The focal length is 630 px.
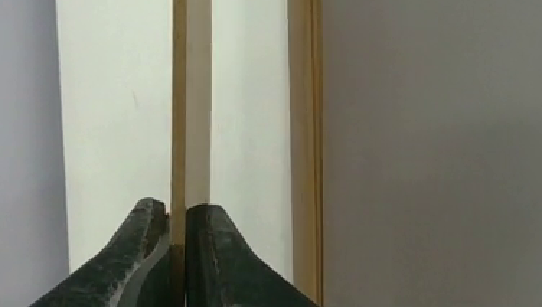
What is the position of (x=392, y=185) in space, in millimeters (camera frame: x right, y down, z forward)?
(71, 18, 383)

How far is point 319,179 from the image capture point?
16.70 inches

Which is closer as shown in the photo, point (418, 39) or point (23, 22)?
point (418, 39)

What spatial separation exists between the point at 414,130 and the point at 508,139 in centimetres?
5.6

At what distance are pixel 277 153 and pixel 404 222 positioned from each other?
0.382 ft

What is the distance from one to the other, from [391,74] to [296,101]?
0.077 metres

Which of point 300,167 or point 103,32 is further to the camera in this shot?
point 103,32

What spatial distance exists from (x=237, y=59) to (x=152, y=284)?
40.9cm

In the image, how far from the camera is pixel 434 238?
36.3 centimetres

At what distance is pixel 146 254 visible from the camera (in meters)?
0.105

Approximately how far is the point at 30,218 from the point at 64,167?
0.078 metres

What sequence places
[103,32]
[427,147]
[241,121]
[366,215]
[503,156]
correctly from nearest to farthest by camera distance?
1. [503,156]
2. [427,147]
3. [366,215]
4. [241,121]
5. [103,32]

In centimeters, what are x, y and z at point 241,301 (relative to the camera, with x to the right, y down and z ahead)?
(-0.4, 2.0, 8.5)

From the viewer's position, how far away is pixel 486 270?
34.0 cm

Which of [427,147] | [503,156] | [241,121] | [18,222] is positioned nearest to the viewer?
[503,156]

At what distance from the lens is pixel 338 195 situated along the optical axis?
0.417m

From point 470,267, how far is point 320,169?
11.8 cm

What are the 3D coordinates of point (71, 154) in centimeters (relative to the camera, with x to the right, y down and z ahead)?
(-24.5, 0.2, 74.6)

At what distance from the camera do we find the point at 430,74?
36.0 centimetres

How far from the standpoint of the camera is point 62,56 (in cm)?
75.8

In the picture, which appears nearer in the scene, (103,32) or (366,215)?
(366,215)

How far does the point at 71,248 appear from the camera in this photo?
75.8 cm

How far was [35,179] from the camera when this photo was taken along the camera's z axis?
30.79 inches
